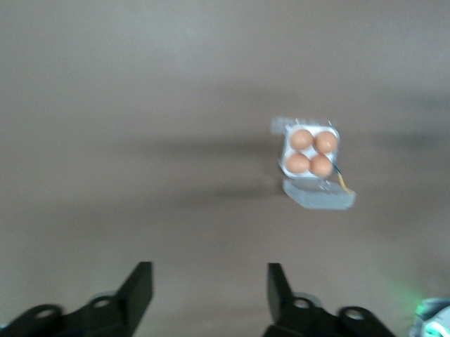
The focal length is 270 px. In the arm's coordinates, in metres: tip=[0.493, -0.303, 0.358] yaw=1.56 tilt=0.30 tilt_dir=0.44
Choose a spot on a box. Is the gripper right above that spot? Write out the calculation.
Box: pixel (311, 154)
Spot straight below the gripper: (194, 137)
Error right in the picture ≈ 0.214 m
Error up in the picture ≈ -0.035 m
Picture right, in the arm's axes = (cos(yaw), sin(yaw)) = (cos(1.56), sin(1.56)) = (0.011, 1.000)
Picture up, in the arm's axes = (-sin(yaw), cos(yaw)) = (-1.000, 0.011)
Move = error right × picture right + error up × picture up = 0.214 × (0.011, 1.000) + (-0.035) × (-1.000, 0.011) = (0.037, 0.214) m
Goal = tip + move = (0.493, -0.303) + (0.037, 0.214) = (0.530, -0.089) m
Length of the move = √(0.037² + 0.214²) = 0.217 m
Lined up (within 0.02 m)? 0.217 ≥ 0.02, so no
